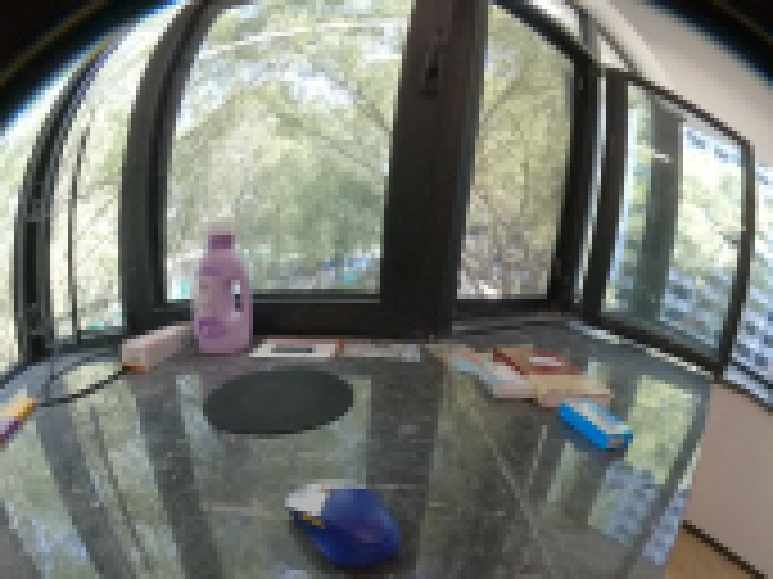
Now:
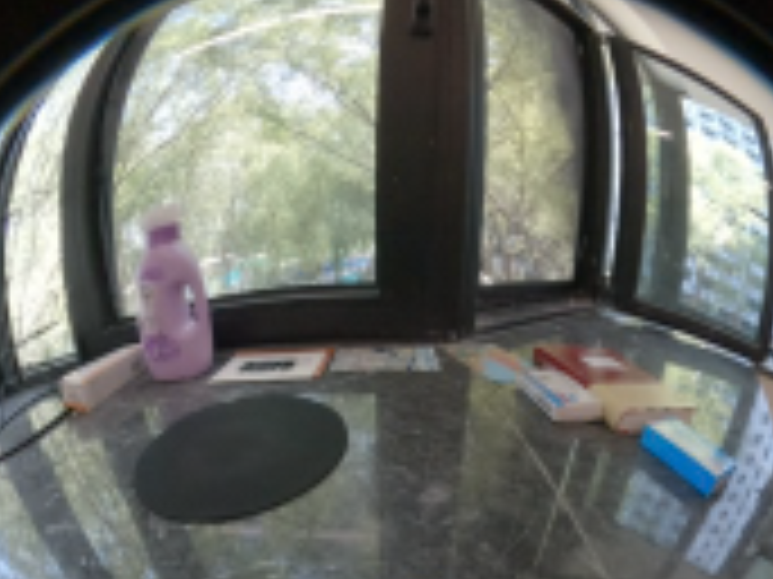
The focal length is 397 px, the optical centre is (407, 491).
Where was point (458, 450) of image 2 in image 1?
[424, 408]
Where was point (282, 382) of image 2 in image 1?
[305, 360]
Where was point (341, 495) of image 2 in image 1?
[348, 426]
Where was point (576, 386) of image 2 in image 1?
[515, 375]
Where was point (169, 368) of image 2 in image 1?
[215, 344]
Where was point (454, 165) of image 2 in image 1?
[443, 206]
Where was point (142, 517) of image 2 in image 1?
[215, 433]
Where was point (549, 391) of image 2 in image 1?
[494, 377]
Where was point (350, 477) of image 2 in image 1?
[354, 417]
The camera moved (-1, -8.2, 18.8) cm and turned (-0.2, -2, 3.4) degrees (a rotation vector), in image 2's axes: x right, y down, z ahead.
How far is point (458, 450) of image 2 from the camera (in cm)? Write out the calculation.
In image 1: (424, 408)
Lens distortion: small
Without the rotation = (424, 408) rotated by (0.2, 2, -3.4) degrees = (433, 405)
Parallax in y = 405 − 450 = -45 px
Pixels from centre = 405 − 491 = -86 px
Depth = (focal length × move down − pixels from centre × move ahead) ÷ parallax = (397 × (-8.2) − (-86) × 18.8) ÷ (-45) = (-3255.4 − (-1616.8)) ÷ (-45) = -1638.6 ÷ (-45) = 36.4 cm
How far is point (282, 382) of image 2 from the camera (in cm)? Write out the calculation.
In image 1: (305, 360)
Lens distortion: too large to triangulate
Depth by eye ≈ 47.8 cm
